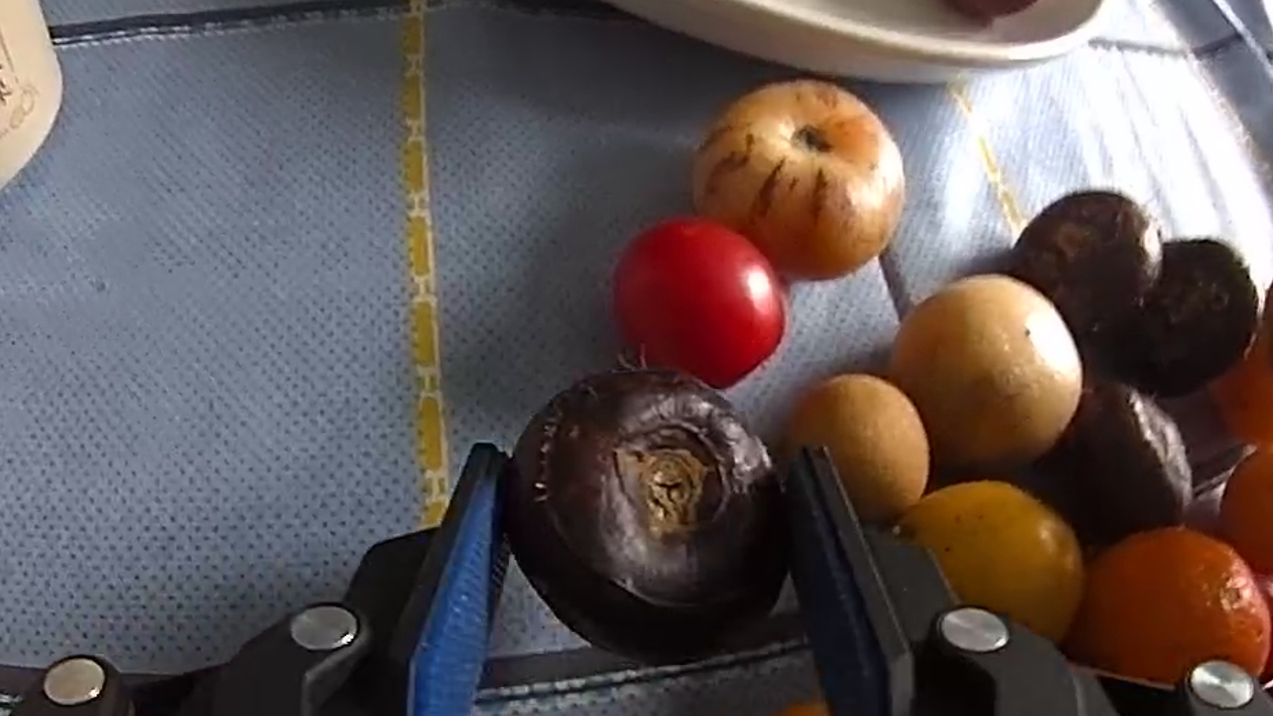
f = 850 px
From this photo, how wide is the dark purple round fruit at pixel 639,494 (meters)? ~0.036 m.
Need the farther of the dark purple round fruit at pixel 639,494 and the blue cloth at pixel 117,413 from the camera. The blue cloth.
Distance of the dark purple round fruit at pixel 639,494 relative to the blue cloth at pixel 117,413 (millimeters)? ~103 mm.
